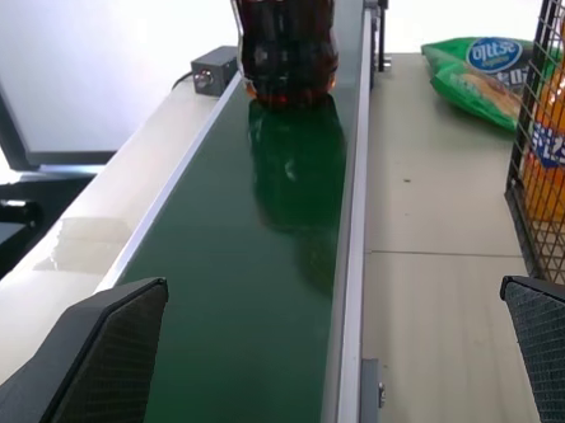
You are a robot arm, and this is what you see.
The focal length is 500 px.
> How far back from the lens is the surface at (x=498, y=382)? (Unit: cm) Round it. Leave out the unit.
22
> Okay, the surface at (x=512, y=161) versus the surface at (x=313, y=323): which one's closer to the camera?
surface at (x=313, y=323)
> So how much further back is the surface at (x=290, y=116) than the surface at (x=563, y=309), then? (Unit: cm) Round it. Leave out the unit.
23
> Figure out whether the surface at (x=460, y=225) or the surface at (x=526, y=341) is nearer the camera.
surface at (x=526, y=341)
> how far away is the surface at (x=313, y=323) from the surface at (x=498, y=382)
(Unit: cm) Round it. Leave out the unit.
11
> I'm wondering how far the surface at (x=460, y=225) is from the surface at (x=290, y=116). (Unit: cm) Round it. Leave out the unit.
13
